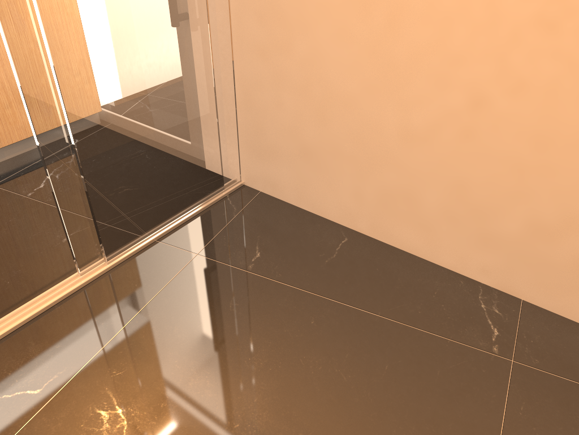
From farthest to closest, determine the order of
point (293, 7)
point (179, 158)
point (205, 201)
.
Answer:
point (205, 201)
point (179, 158)
point (293, 7)

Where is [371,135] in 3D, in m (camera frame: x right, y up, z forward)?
(0.34, 0.34, 2.08)

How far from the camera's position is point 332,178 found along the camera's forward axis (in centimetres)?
232

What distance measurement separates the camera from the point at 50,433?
154 cm

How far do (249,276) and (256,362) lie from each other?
1.49 feet

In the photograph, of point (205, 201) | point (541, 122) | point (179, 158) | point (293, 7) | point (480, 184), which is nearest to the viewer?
point (541, 122)

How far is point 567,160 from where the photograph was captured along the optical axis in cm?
166

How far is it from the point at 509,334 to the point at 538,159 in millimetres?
649

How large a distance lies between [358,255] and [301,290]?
34cm

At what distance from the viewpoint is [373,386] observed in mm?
1676

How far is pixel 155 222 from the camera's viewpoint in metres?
2.30

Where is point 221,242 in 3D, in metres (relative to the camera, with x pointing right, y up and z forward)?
(-0.31, -0.11, 2.31)

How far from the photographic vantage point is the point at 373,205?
88.5 inches

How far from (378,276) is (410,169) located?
46 centimetres

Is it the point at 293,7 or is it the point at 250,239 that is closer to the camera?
the point at 293,7

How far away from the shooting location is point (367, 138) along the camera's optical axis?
2.10 m

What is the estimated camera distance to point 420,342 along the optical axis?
1.83 metres

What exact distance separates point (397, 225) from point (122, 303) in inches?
47.3

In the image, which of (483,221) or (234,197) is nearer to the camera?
(483,221)

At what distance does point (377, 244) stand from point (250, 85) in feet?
3.12

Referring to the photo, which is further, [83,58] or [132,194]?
[132,194]

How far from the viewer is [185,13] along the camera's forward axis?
6.64 feet

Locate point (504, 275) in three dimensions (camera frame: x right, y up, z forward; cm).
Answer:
(86, -23, 201)
